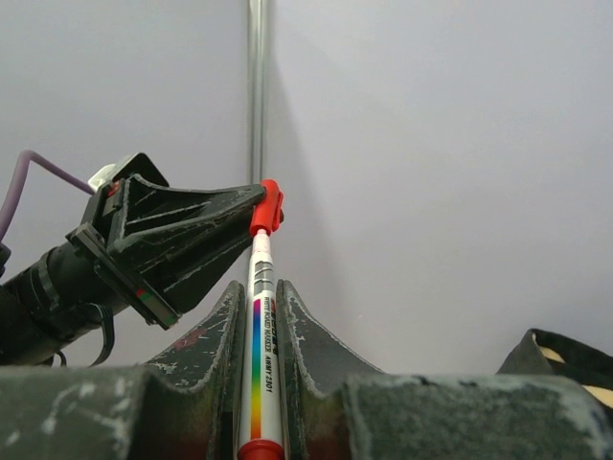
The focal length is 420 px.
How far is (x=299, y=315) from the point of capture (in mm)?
107

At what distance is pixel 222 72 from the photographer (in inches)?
34.69

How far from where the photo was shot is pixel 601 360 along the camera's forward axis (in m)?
0.609

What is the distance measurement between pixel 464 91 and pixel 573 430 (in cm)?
75.4

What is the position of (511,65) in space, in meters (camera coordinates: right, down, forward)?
(0.316, -0.254, 0.664)

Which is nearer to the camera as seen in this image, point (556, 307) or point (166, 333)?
point (556, 307)

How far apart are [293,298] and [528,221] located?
2.115 ft

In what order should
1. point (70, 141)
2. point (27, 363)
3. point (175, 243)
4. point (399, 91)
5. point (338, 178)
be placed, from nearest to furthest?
point (175, 243) < point (27, 363) < point (70, 141) < point (399, 91) < point (338, 178)

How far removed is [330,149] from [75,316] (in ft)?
2.215

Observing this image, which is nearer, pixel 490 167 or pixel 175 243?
pixel 175 243

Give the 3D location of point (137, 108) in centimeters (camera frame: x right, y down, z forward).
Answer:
(-30.7, -22.0, 72.9)

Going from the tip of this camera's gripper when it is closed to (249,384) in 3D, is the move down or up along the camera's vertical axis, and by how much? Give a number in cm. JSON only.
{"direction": "down", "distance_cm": 1.9}

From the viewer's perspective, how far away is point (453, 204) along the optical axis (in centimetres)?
72.7

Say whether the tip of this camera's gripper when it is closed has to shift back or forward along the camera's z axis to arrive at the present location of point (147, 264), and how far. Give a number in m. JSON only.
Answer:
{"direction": "forward", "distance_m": 0.068}

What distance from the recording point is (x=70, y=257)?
238 mm

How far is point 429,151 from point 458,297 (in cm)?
25.7

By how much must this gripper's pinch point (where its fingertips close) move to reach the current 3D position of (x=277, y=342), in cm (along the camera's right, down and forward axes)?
(0.7, 1.2, -2.6)

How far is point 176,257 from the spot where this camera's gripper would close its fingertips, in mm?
91

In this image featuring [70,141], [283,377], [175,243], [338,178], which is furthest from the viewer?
[338,178]

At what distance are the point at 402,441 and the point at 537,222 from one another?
2.350 ft

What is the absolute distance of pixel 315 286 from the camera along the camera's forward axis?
2.926ft

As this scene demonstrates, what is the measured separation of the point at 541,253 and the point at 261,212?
0.587 meters

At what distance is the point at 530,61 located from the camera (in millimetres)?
649

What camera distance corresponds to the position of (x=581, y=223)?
628 mm

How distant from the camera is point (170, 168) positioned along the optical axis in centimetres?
78.9

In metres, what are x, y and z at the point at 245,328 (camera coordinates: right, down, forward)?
(-0.019, 0.030, 0.126)

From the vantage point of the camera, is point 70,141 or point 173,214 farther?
point 70,141
